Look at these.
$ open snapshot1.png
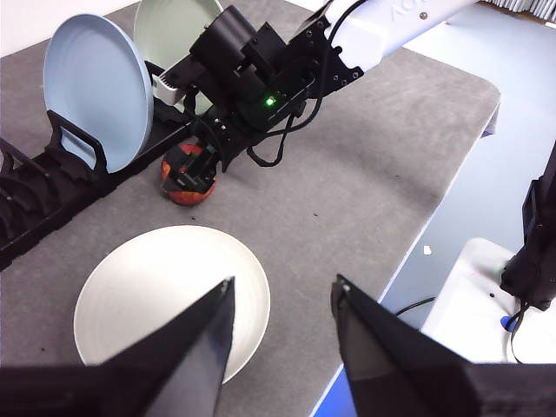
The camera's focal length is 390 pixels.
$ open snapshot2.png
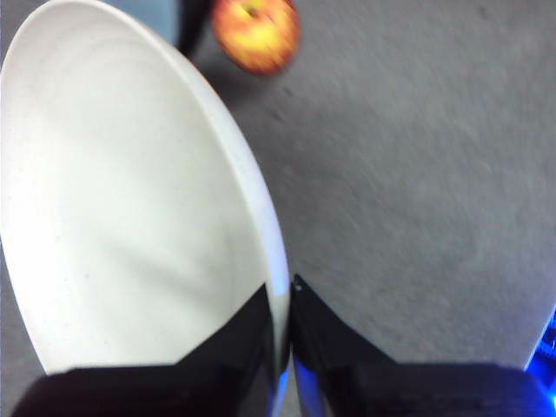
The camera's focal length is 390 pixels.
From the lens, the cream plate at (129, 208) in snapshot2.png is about 0.18m away.
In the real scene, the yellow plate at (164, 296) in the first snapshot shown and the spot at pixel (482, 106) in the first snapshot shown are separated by 0.66m, point to point.
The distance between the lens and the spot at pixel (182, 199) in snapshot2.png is 0.16m.
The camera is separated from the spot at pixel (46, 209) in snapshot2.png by 0.22m.
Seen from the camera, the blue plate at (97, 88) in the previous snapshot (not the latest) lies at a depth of 0.53m.
